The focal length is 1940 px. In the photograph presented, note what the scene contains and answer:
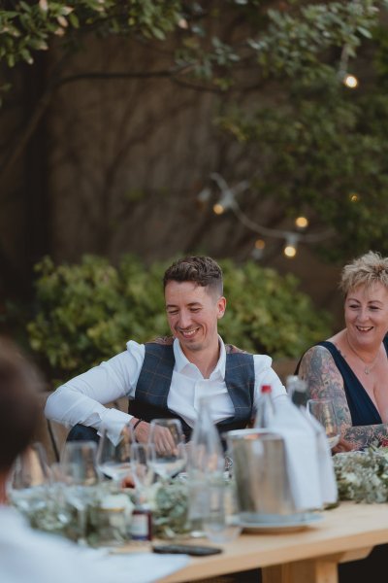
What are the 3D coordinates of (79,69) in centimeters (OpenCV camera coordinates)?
(-89, -172, 1507)

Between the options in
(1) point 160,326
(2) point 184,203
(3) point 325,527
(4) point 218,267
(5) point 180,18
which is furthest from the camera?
(2) point 184,203

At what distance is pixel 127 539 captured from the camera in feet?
14.4

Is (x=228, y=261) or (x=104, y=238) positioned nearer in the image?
(x=228, y=261)

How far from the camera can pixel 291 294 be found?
43.3 feet

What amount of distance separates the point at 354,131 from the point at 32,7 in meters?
5.45

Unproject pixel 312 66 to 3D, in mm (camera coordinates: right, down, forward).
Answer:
(645, -1219, 10535)

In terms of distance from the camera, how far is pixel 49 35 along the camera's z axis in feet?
32.5

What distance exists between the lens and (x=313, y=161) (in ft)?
41.6

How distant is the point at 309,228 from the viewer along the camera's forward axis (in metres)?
15.0

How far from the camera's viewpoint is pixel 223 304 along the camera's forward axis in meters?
6.91

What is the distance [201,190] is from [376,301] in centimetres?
817

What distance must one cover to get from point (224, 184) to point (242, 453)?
35.1 feet

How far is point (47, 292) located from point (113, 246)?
4148 mm

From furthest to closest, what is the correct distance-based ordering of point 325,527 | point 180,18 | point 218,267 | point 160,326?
1. point 160,326
2. point 180,18
3. point 218,267
4. point 325,527

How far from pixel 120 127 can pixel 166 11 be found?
6.40m

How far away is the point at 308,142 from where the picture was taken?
12.5m

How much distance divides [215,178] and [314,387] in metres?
7.93

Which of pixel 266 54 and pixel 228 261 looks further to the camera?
pixel 228 261

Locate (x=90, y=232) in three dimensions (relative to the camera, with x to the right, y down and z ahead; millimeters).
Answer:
(-835, -474, 15684)

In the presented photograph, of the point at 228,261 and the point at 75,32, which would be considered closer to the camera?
the point at 75,32

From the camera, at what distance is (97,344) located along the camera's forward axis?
10950 millimetres

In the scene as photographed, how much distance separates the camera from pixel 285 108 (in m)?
14.1
